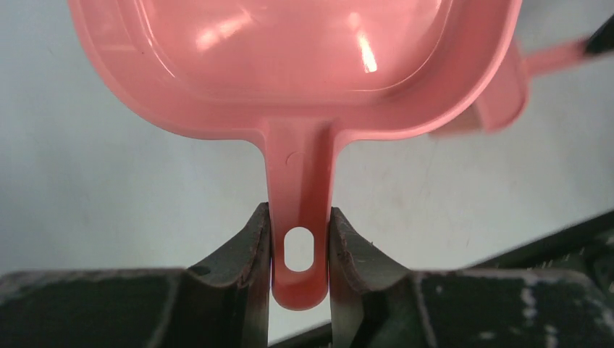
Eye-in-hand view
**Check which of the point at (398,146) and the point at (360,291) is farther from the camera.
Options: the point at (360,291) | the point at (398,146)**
the point at (398,146)

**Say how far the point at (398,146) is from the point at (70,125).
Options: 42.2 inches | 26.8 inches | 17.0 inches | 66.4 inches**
17.0 inches

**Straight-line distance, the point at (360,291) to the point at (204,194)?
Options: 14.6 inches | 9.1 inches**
14.6 inches

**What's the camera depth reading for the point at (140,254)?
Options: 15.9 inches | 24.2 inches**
15.9 inches

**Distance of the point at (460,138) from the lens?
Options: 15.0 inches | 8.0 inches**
15.0 inches

